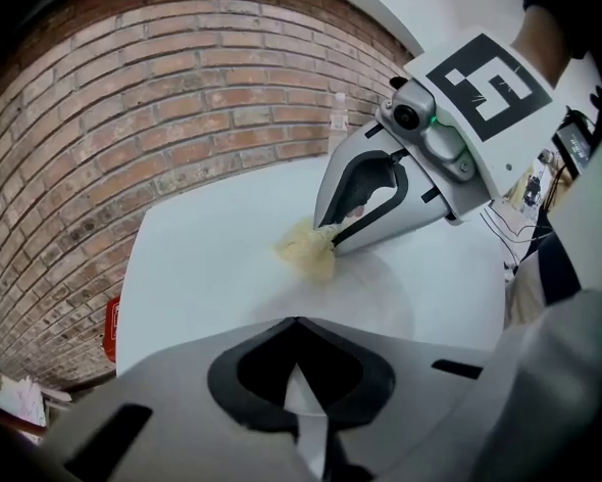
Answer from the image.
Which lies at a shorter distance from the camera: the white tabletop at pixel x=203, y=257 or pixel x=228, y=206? The closer one is the white tabletop at pixel x=203, y=257.
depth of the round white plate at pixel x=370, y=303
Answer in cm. Its depth is about 12.4 cm.
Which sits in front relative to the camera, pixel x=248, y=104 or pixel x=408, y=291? Pixel x=408, y=291 sits closer.
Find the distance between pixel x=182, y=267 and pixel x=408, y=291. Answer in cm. It comes to 25.1 cm.
